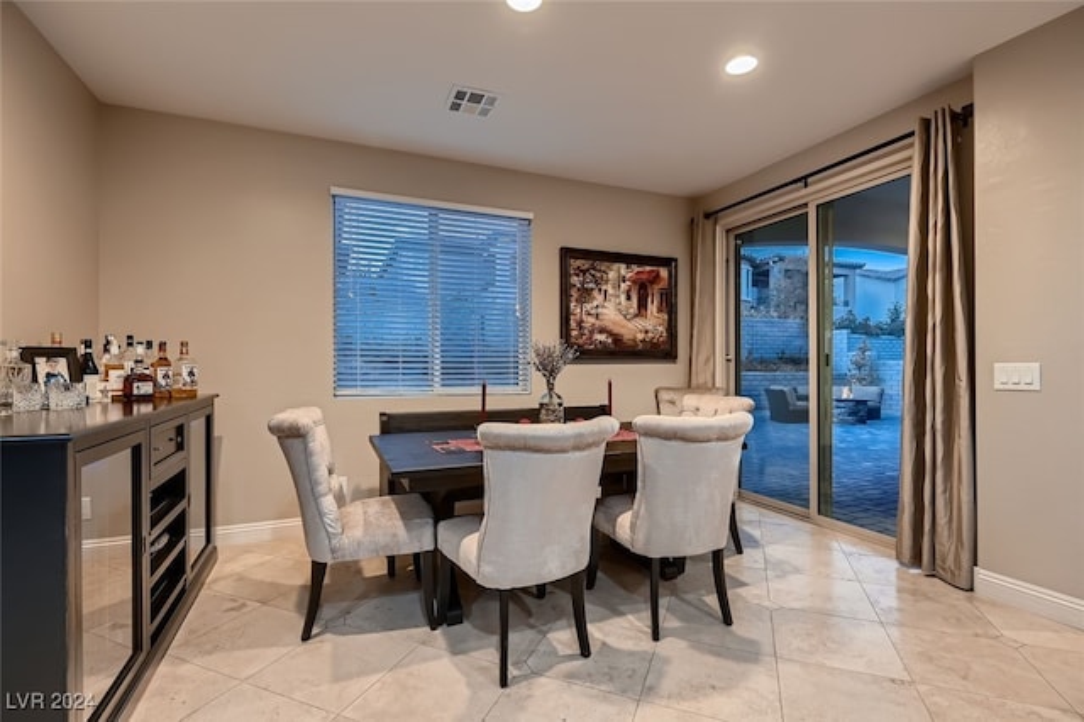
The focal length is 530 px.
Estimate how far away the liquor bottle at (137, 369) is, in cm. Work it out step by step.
Opposite edges: (138, 343), (138, 401)
Physical size ≈ 26.3 cm
Size in pixels = 401 - 343 = 58 px
Depth = focal length * physical size / size in pixels = 530 * 26.3 / 58 = 240.3 cm
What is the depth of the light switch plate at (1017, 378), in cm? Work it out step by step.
Opposite edges: (993, 377), (1040, 377)
Physical size ≈ 22.1 cm
Size in pixels = 1040 - 993 = 47 px
Depth = focal length * physical size / size in pixels = 530 * 22.1 / 47 = 249.2 cm
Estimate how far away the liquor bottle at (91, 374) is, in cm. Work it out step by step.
Opposite edges: (86, 338), (95, 401)
Physical size ≈ 26.9 cm
Size in pixels = sqrt((95 - 86)^2 + (401 - 338)^2) = 64 px
Depth = focal length * physical size / size in pixels = 530 * 26.9 / 64 = 222.8 cm
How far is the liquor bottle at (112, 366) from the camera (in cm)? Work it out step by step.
Opposite edges: (112, 334), (112, 399)
Physical size ≈ 29.7 cm
Size in pixels = 399 - 334 = 65 px
Depth = focal length * physical size / size in pixels = 530 * 29.7 / 65 = 242.2 cm
